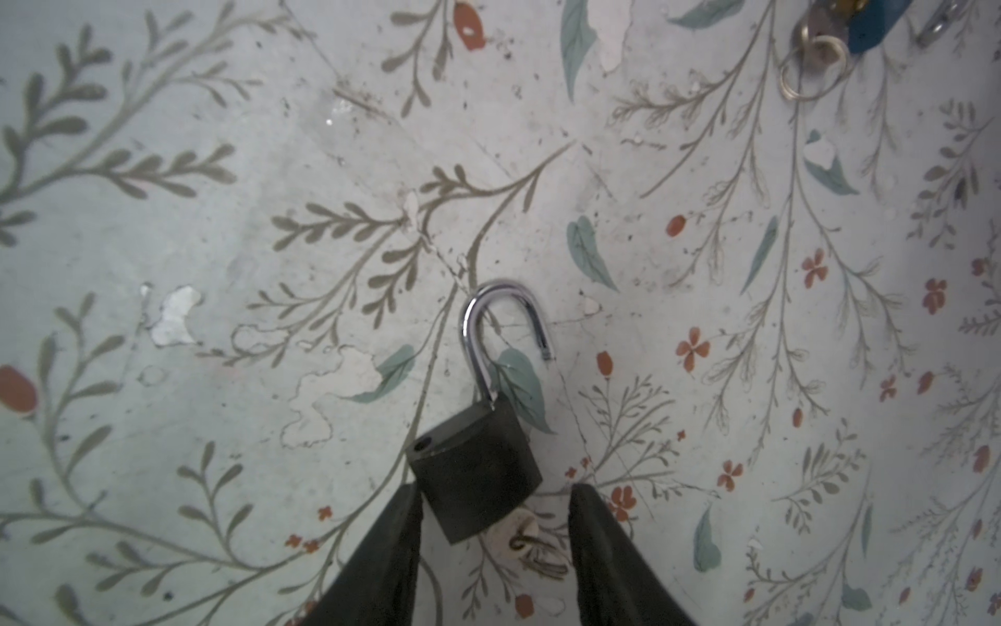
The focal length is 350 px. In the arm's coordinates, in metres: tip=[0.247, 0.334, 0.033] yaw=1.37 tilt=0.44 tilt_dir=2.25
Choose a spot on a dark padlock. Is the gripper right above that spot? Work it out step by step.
Dark padlock: at (476, 476)
Spot straight below the gripper: (493, 502)
Offset right in the picture ≈ -0.005 m
Offset up in the picture ≈ 0.009 m
Picture right, in the arm's axes = (cos(yaw), sin(yaw)) = (cos(1.37), sin(1.37)) = (0.199, 0.980)
Picture up, in the arm's axes = (-sin(yaw), cos(yaw)) = (-0.980, 0.199)
Move = offset right * picture right + offset up * picture up = -0.005 * (0.199, 0.980) + 0.009 * (-0.980, 0.199) = (-0.010, -0.003) m
New position = tip + move = (0.247, 0.334) + (-0.010, -0.003) = (0.237, 0.331) m
Distance to move = sqrt((-0.010)^2 + (-0.003)^2) = 0.010 m
Lined up (within 0.02 m)? 0.010 < 0.02, so yes
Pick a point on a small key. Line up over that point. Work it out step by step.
Small key: at (517, 528)
Spot straight below the gripper: (493, 502)
Offset right in the picture ≈ 0.014 m
Offset up in the picture ≈ -0.023 m
Picture right, in the arm's axes = (cos(yaw), sin(yaw)) = (cos(1.37), sin(1.37)) = (0.199, 0.980)
Picture up, in the arm's axes = (-sin(yaw), cos(yaw)) = (-0.980, 0.199)
Move = offset right * picture right + offset up * picture up = 0.014 * (0.199, 0.980) + (-0.023) * (-0.980, 0.199) = (0.025, 0.009) m
New position = tip + move = (0.247, 0.334) + (0.025, 0.009) = (0.272, 0.343) m
Distance to move = sqrt(0.025^2 + 0.009^2) = 0.027 m
Lined up before moving (within 0.02 m)? 0.027 >= 0.02, so no
